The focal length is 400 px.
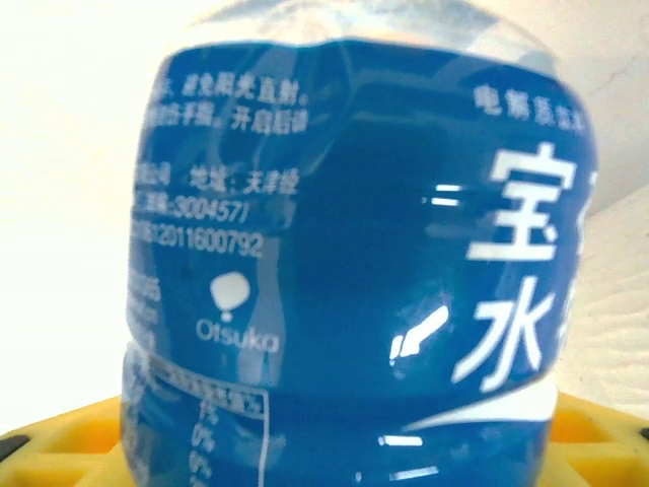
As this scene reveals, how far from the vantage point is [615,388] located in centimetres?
22.8

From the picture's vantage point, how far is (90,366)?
0.849 feet

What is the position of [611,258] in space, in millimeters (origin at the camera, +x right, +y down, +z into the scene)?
(175, 9, 241)

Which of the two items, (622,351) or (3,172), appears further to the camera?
(3,172)

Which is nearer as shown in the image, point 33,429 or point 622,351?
point 33,429

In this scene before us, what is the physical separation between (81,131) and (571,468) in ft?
1.162

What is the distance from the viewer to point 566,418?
70 millimetres

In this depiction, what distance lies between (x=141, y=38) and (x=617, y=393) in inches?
16.85

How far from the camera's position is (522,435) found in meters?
0.063

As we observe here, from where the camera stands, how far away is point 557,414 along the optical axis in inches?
2.78

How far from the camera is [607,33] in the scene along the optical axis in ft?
1.296

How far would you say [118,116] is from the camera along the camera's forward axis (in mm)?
311

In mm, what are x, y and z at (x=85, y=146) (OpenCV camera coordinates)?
(-183, -73, 301)

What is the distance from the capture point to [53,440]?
63mm

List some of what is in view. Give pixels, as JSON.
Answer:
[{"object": "upright blue bottle", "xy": [346, 284]}]

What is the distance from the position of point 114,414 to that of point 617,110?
0.458m

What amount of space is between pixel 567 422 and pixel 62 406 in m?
0.286

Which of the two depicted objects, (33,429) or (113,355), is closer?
(33,429)
